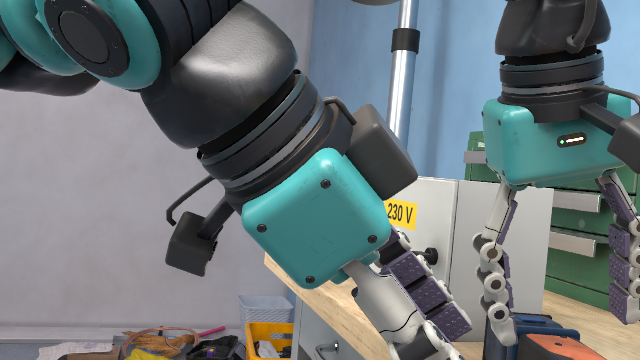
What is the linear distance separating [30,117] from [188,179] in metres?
0.918

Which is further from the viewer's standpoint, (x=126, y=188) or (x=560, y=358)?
(x=126, y=188)

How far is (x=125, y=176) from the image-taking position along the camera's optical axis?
11.185ft

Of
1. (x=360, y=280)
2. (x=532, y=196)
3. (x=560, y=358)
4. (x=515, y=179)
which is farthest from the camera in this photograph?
(x=532, y=196)

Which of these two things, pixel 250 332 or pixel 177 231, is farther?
pixel 250 332

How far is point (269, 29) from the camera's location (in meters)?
0.254

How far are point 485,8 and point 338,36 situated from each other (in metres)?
1.461

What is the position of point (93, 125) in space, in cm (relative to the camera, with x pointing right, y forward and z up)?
(-128.3, 334.8, 30.9)

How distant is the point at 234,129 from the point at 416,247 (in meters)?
0.430

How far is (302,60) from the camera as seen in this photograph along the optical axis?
3.674 metres

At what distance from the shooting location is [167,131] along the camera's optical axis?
0.850ft

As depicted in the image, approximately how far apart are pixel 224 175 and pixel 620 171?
2.326 feet

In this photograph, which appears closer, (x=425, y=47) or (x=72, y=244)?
(x=425, y=47)

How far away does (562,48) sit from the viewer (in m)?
0.354

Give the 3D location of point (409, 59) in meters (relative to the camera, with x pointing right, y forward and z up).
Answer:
(0.287, 1.894, 0.386)

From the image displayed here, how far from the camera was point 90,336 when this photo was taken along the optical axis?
10.577 feet

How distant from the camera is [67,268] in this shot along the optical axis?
10.969ft

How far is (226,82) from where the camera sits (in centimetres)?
23.3

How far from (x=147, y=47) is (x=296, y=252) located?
0.104 m

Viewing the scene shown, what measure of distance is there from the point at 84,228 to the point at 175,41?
11.169ft

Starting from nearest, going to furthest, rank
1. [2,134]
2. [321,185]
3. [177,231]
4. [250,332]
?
[321,185] → [177,231] → [250,332] → [2,134]

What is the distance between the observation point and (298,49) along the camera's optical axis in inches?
144.25

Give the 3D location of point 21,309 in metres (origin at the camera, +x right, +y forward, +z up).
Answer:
(-1.659, 3.286, -0.720)
